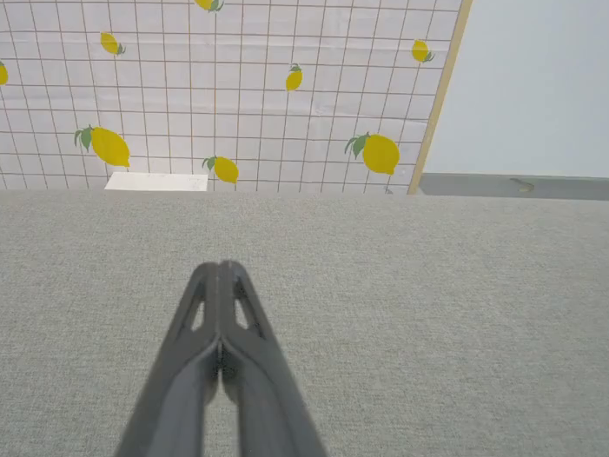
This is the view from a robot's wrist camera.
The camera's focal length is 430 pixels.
<question>Tell me how far into the scene the spot at (488, 423) sits, measured from the camera. Roughly is fine. Reply in plain English.</question>
<answer>Its depth is about 24 centimetres.</answer>
<question>What's the camera depth reading for the spot at (119, 313)? Roughly is fine. Reply in plain English.</question>
<answer>It's 27 centimetres away.</answer>
<question>Which has the larger distance to the camera, the spot at (346, 103) or the spot at (168, 21)? Reply in plain English.</question>
<answer>Probably the spot at (346, 103).</answer>
